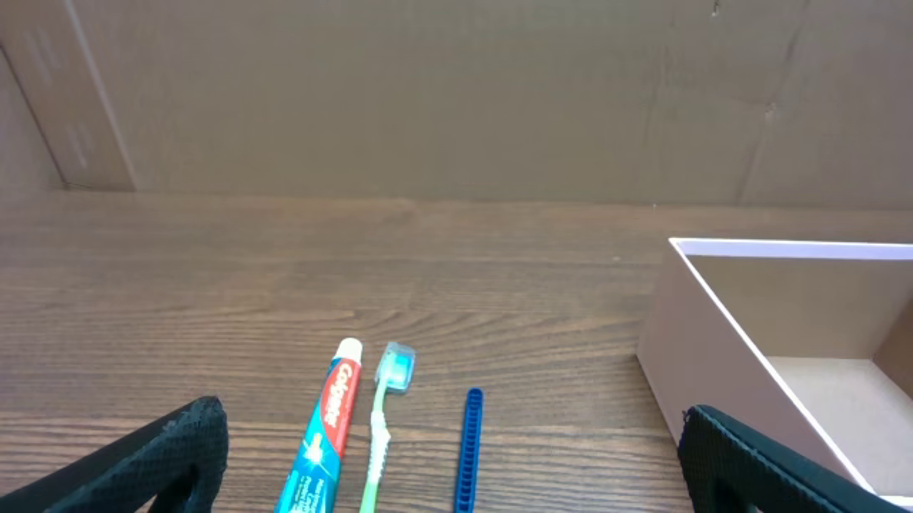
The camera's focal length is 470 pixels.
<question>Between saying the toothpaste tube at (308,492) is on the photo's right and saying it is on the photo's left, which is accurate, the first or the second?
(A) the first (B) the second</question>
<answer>(B) the second</answer>
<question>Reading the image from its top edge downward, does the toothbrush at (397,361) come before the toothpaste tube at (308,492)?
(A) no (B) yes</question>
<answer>(B) yes</answer>
